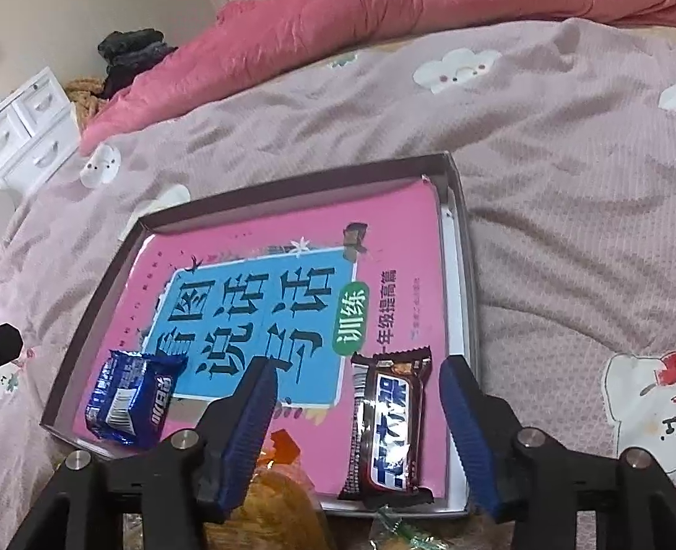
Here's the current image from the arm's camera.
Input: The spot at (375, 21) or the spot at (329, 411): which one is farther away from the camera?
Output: The spot at (375, 21).
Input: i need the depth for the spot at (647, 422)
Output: 12.4 cm.
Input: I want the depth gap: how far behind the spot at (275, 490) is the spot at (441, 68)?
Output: 24.9 cm.
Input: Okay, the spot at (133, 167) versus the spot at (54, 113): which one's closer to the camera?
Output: The spot at (133, 167).
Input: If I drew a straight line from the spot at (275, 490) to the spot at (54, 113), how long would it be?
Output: 179.6 cm.
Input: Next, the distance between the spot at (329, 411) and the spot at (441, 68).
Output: 36.8 cm.
